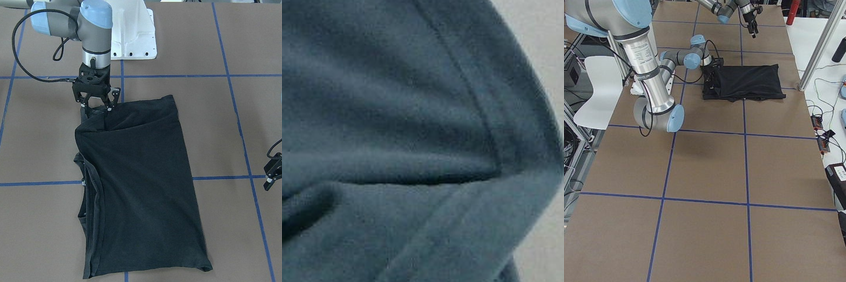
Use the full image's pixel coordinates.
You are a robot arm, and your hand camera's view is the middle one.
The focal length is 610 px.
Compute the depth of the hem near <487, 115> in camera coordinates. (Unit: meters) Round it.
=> Approximately 0.21 m.
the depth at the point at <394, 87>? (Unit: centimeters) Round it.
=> I'd estimate 21 cm.
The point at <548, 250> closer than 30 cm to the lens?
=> yes
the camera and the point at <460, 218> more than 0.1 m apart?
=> yes
